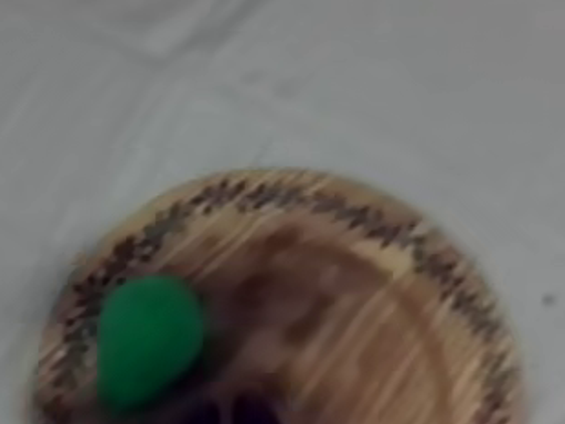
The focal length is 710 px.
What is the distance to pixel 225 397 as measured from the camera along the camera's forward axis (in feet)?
1.402

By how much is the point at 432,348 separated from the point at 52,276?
251 mm

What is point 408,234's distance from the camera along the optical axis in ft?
1.497

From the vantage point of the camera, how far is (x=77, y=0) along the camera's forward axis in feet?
1.704

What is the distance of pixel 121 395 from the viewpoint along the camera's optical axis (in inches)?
15.59

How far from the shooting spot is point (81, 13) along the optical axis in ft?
1.692

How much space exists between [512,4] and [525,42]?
3.6cm

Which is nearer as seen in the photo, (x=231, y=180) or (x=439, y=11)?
(x=231, y=180)

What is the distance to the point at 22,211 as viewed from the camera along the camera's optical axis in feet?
1.528

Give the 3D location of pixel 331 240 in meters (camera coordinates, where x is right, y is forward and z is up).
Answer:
(0.032, 0.458, -0.018)

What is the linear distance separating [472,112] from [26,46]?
0.334 meters

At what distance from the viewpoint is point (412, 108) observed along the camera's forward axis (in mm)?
495

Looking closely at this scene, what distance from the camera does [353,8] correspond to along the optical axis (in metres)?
0.521

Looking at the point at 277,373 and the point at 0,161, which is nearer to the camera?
the point at 277,373

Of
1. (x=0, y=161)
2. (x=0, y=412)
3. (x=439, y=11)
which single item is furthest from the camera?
(x=439, y=11)

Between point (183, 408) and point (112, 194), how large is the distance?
0.150 metres

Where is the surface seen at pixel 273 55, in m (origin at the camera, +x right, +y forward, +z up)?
(-0.006, 0.505, 0.113)

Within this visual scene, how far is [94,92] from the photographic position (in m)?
0.494

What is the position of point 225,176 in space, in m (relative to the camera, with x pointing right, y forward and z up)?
(-0.037, 0.466, 0.023)

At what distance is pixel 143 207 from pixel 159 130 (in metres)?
0.058

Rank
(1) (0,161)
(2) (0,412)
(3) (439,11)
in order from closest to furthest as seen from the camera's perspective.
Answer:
(2) (0,412), (1) (0,161), (3) (439,11)

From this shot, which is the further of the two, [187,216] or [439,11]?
[439,11]

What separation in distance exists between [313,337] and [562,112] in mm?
250
